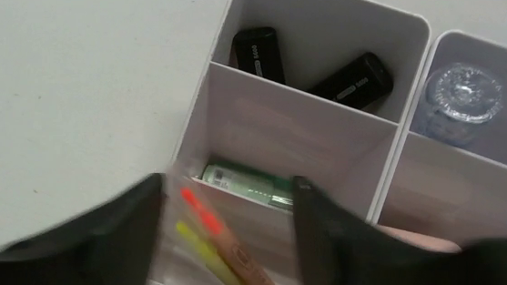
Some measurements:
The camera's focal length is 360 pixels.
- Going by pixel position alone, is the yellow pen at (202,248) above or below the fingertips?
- below
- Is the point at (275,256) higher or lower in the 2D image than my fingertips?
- lower
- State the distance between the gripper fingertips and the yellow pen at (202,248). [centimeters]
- 5.0cm
